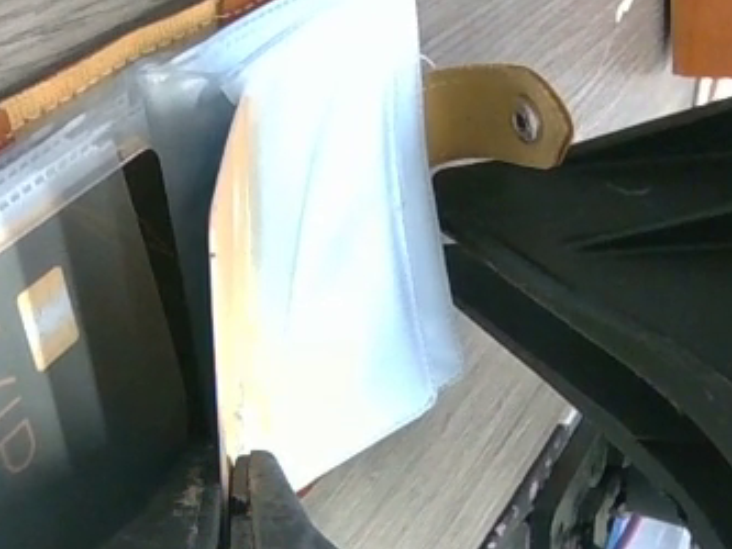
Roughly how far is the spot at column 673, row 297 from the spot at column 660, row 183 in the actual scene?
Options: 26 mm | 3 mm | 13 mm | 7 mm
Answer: 26 mm
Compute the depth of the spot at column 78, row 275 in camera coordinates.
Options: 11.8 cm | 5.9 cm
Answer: 11.8 cm
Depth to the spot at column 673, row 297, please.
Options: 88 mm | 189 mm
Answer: 189 mm
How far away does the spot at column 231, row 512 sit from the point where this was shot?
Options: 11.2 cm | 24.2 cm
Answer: 11.2 cm
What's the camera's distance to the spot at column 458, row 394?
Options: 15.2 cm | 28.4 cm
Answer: 28.4 cm
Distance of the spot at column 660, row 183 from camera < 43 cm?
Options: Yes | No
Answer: Yes
